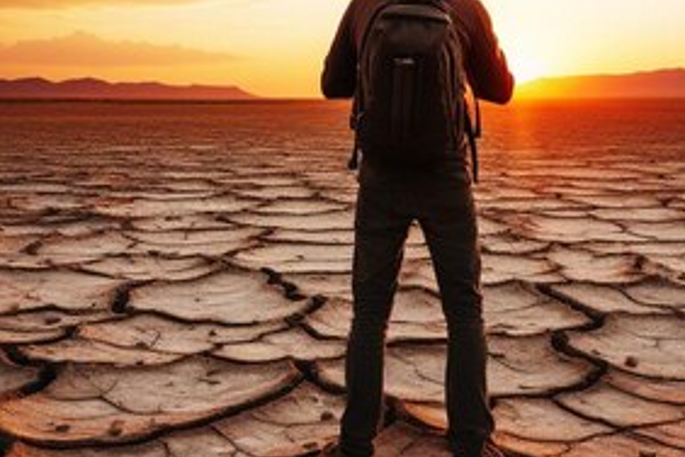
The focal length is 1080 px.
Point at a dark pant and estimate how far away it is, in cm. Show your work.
Location: (380, 290)
Edges: (414, 168), (455, 453)
Size in the image = √((455 − 414)² + (453 − 168)²) = 288 px
True size ≈ 89.6 cm
Distance = focal length × true size ÷ size in the image = 1080 × 89.6 ÷ 288 = 336.0 cm
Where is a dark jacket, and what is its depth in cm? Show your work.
Location: (467, 30)
Edges: (336, 35), (499, 47)
Size in the image = √((499 − 336)² + (47 − 35)²) = 163 px
True size ≈ 51.3 cm
Distance = focal length × true size ÷ size in the image = 1080 × 51.3 ÷ 163 = 339.9 cm
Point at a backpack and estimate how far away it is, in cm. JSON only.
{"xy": [411, 81], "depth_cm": 309.8}
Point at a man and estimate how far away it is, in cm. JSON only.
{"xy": [423, 205], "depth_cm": 331.3}
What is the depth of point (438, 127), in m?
3.144
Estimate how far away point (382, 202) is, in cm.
334.7
